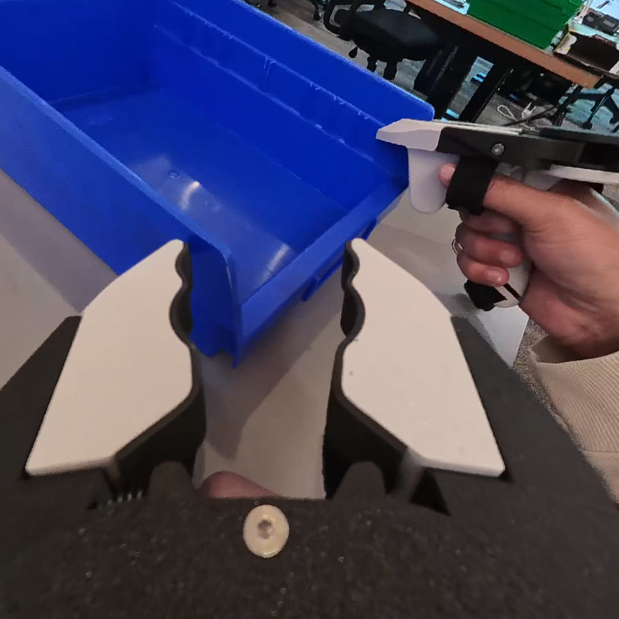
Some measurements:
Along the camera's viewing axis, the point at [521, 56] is 44in out.
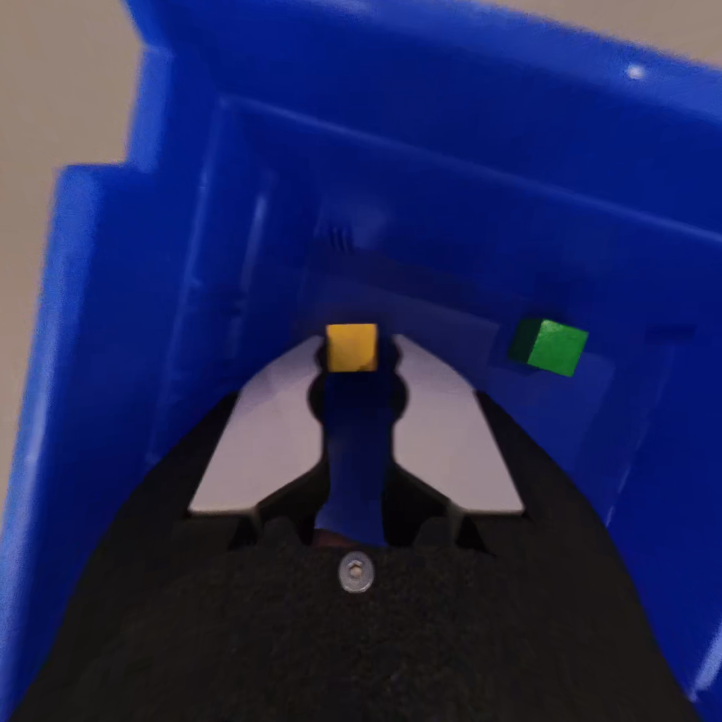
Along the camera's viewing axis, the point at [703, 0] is 5in out.
